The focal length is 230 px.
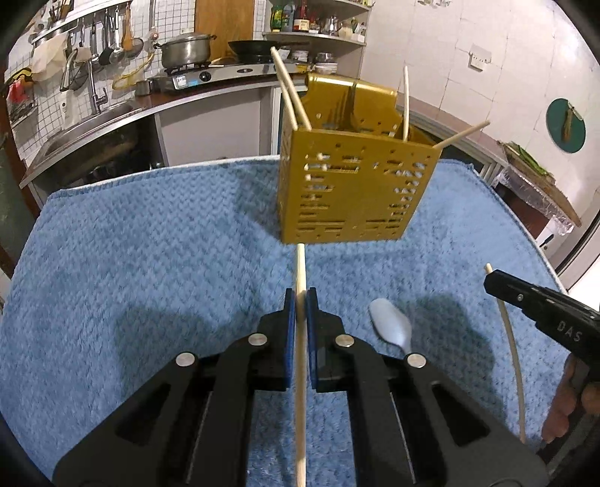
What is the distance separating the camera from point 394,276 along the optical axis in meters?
0.235

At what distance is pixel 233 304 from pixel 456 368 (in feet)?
0.743

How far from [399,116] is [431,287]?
0.663 ft

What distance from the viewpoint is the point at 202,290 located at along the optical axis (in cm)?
20.0

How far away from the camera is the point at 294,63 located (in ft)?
3.376

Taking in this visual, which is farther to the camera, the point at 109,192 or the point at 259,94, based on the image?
the point at 259,94

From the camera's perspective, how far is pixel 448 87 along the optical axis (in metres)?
1.026

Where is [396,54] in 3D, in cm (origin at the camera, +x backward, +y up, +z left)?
(-111.9, 128.6, -67.3)

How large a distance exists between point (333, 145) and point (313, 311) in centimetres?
13.1

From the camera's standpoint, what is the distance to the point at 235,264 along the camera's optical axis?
0.225 m

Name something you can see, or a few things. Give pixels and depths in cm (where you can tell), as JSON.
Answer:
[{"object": "metal spoon", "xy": [390, 326], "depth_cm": 18.9}, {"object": "blue towel", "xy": [149, 262], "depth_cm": 21.1}, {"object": "chopstick", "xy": [300, 270], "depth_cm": 14.1}, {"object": "pot", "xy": [186, 49]}, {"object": "sink", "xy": [93, 124]}, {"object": "gold perforated utensil holder", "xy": [348, 187], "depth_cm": 20.6}]

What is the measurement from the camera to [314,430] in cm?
12.8

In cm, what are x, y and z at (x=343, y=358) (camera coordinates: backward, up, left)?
(-6.9, -4.0, -1.4)

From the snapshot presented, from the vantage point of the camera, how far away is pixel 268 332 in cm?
8.1

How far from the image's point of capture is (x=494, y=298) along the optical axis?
22.3 centimetres

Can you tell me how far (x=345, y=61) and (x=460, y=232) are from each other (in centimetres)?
176.7

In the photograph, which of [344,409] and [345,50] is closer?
[344,409]

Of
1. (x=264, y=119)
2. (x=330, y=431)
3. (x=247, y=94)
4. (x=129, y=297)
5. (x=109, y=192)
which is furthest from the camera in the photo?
(x=264, y=119)
